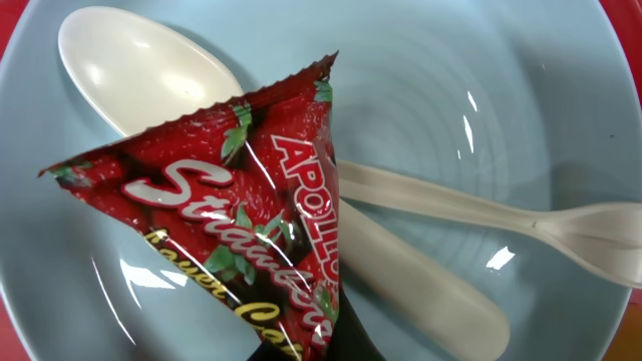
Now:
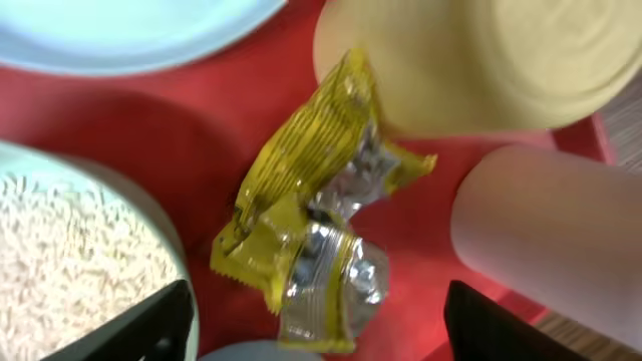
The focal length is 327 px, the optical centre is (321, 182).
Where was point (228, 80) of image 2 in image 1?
out of view
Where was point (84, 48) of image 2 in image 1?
out of view
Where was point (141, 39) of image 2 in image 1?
out of view
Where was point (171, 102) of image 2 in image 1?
out of view
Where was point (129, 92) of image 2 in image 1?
out of view
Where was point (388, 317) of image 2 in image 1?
out of view
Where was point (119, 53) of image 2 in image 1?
out of view
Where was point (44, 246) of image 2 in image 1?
out of view
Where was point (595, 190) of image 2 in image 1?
out of view
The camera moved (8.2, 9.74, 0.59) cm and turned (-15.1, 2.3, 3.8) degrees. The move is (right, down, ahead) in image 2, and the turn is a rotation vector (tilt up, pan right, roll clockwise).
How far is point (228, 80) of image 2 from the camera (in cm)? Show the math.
In image 1: out of view, so can't triangulate
Estimated depth ≈ 13.3 cm
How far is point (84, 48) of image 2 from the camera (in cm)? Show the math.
In image 1: out of view, so can't triangulate
Estimated depth ≈ 11.3 cm
